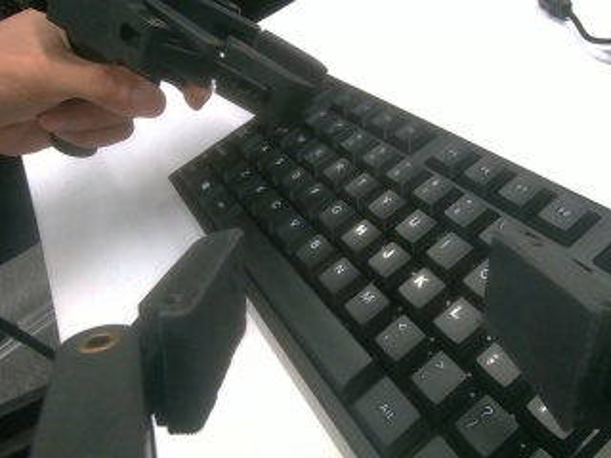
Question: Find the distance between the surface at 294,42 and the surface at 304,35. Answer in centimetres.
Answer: 1.3 cm.

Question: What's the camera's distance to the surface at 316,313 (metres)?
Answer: 0.164 m.

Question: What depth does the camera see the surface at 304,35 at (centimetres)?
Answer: 38.1 cm.

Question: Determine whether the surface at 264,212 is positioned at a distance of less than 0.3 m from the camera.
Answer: Yes.

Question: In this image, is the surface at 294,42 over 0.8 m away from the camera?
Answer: No.

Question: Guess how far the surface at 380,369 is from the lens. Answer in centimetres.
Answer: 14.3 cm.

